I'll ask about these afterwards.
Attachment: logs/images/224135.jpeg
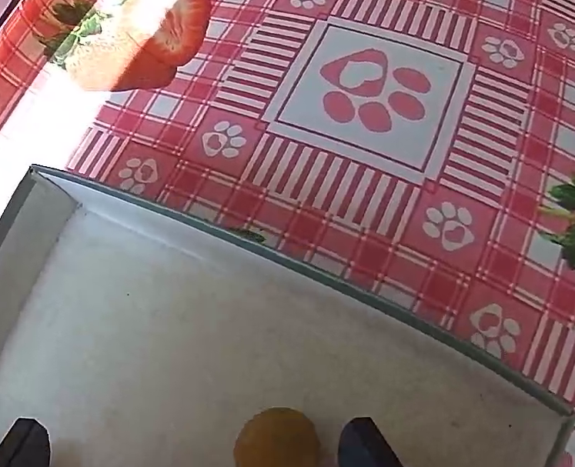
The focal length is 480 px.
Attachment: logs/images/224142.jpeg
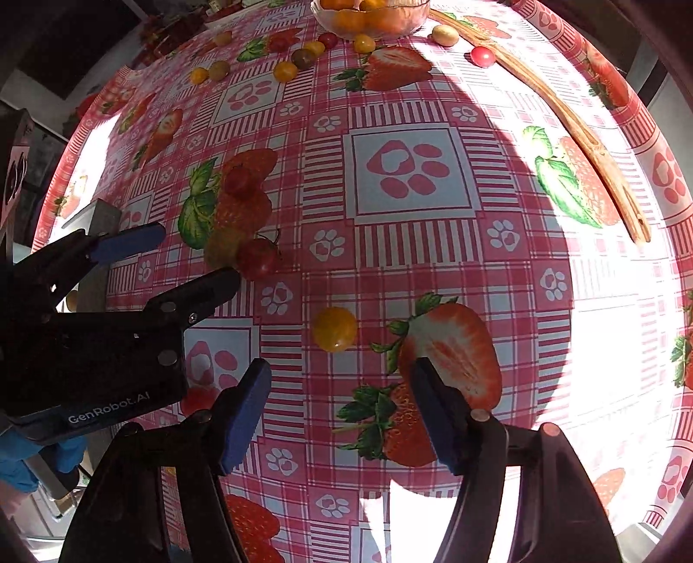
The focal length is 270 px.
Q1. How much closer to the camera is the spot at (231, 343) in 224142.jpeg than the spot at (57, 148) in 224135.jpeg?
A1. 0.063 m

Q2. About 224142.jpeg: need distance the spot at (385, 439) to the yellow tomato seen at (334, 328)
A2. 0.063 m

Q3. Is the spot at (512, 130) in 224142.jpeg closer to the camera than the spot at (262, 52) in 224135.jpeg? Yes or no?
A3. Yes

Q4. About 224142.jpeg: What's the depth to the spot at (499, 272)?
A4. 0.121 m

